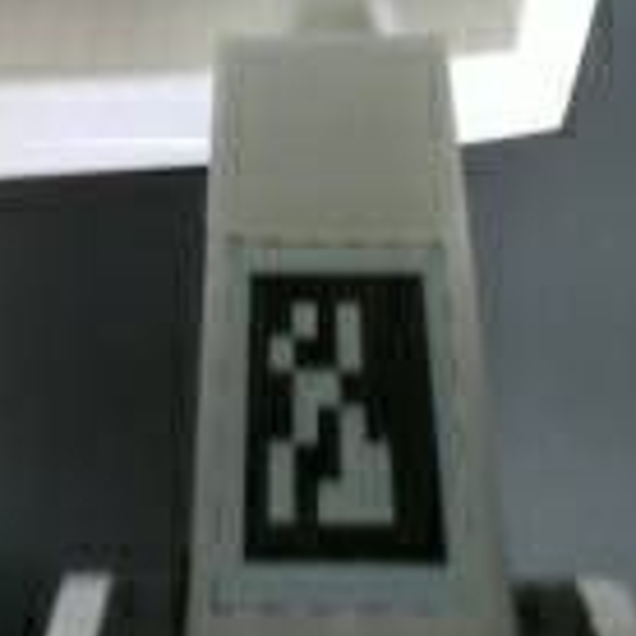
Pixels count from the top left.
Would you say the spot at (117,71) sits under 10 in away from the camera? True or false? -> True
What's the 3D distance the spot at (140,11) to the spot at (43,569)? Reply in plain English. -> Straight line: 8.8 in.
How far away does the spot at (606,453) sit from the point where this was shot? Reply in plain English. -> Looks like 14.6 in.
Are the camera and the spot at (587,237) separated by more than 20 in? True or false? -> False
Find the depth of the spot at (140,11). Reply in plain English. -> Roughly 7.9 in from the viewpoint.
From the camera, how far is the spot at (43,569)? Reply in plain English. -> Looks like 14.5 in.
